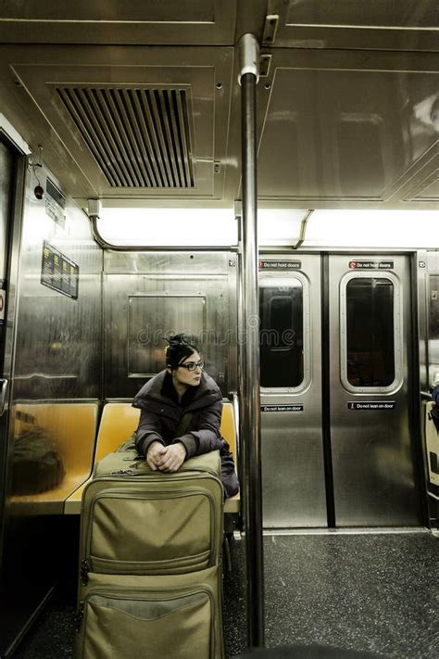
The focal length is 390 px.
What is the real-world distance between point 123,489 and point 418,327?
2.99m

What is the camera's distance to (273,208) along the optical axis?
304 cm

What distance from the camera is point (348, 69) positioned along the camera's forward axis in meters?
1.61

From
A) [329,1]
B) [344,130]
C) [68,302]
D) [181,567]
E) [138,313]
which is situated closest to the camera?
[329,1]

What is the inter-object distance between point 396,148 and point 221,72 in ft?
3.79

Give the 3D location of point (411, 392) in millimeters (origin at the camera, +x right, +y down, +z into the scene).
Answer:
(1786, 585, 3596)

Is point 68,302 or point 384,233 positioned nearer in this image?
point 68,302

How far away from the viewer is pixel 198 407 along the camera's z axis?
2.30 m

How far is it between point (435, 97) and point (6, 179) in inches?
84.1

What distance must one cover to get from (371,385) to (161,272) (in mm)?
2192

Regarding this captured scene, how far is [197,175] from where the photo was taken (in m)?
2.47

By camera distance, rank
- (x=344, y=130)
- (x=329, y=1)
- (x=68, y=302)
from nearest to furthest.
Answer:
(x=329, y=1), (x=344, y=130), (x=68, y=302)

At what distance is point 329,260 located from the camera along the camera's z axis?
3643 millimetres

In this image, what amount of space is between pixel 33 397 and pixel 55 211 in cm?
116

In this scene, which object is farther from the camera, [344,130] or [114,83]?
[344,130]

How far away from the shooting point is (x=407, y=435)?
3590 mm

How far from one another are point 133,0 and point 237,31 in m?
0.37

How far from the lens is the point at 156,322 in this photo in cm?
338

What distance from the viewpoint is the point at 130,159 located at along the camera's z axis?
7.55 feet

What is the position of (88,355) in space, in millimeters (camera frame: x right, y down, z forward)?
(-1045, 207, 3086)

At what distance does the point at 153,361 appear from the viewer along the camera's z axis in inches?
132

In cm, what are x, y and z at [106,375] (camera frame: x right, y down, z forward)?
(-98, 40, 335)

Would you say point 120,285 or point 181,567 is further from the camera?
point 120,285
